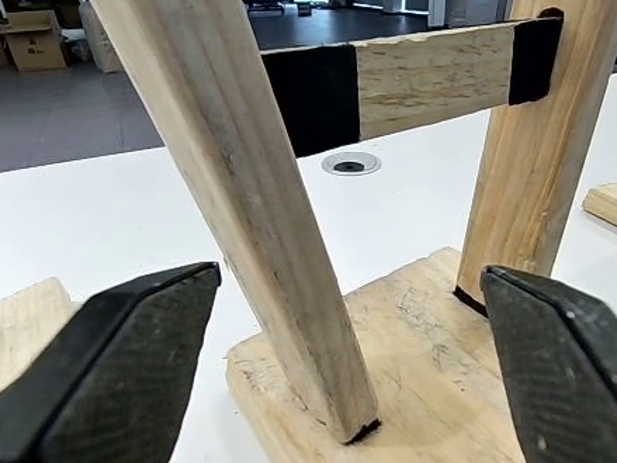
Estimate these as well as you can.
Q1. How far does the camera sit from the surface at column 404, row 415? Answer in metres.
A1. about 0.144 m

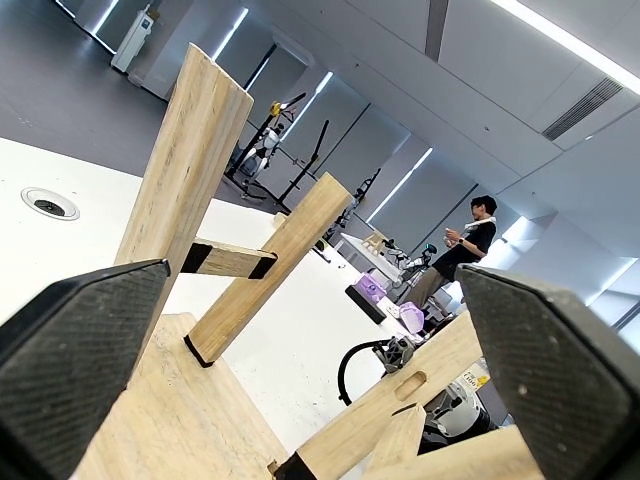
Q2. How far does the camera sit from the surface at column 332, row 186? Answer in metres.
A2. about 0.276 m

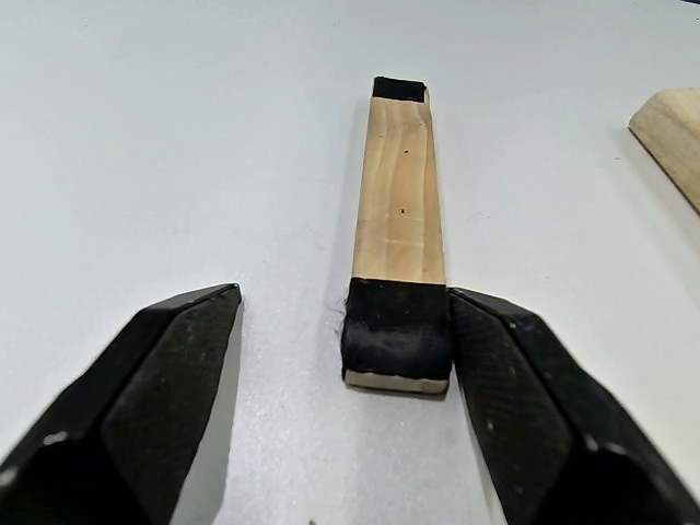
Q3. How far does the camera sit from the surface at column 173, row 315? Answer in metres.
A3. about 0.068 m

